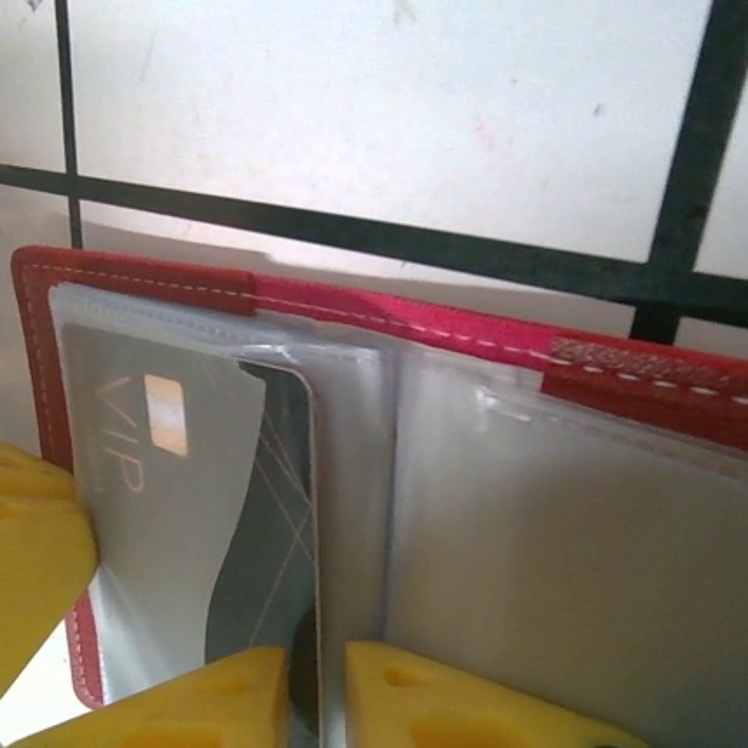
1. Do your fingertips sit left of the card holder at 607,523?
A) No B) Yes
B
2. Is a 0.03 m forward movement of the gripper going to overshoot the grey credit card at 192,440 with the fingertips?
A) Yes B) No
A
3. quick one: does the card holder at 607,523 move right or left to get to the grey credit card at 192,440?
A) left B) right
A
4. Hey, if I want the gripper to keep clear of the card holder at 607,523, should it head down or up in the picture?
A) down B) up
A
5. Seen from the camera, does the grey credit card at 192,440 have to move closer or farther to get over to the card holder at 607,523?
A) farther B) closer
B
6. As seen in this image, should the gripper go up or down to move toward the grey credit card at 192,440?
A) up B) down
A
